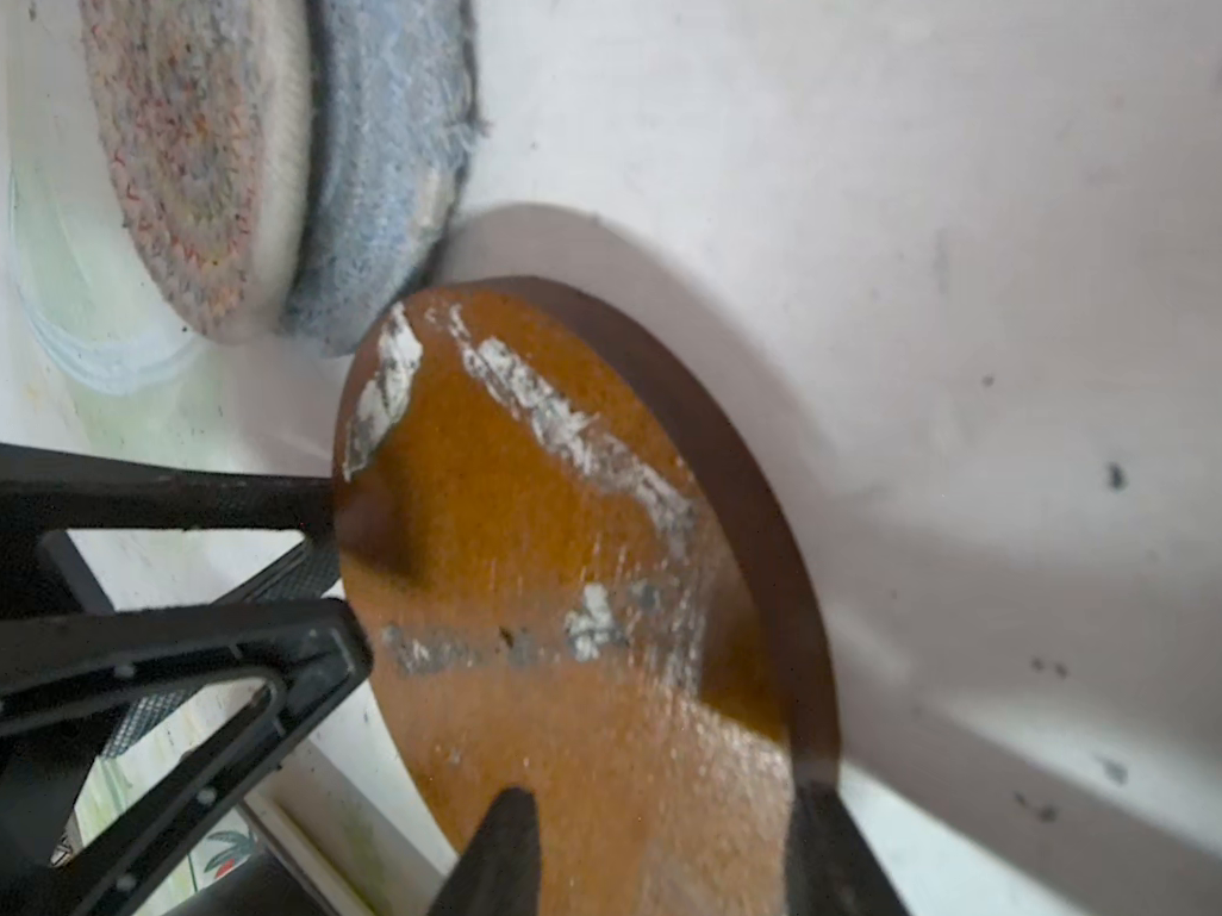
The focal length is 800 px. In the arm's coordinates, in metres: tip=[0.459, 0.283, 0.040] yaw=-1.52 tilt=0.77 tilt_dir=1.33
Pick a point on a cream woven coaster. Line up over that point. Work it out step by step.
Cream woven coaster: pixel (185, 37)
Going straight down, the gripper lands at: (714, 775)
Offset right in the image ≈ -0.129 m
Offset up in the image ≈ 0.092 m
Image right, in the arm's axes = (cos(yaw), sin(yaw)) = (cos(-1.52), sin(-1.52)) = (0.051, -0.999)
Image up, in the arm's axes = (-sin(yaw), cos(yaw)) = (0.999, 0.051)
Move = offset right × image right + offset up × image up = -0.129 × (0.051, -0.999) + 0.092 × (0.999, 0.051) = (0.085, 0.134) m
Target = tip + move = (0.459, 0.283) + (0.085, 0.134) = (0.544, 0.417) m
Length of the move = √(0.085² + 0.134²) = 0.159 m
Lined up before moving (within 0.02 m)? 0.159 ≥ 0.02, so no
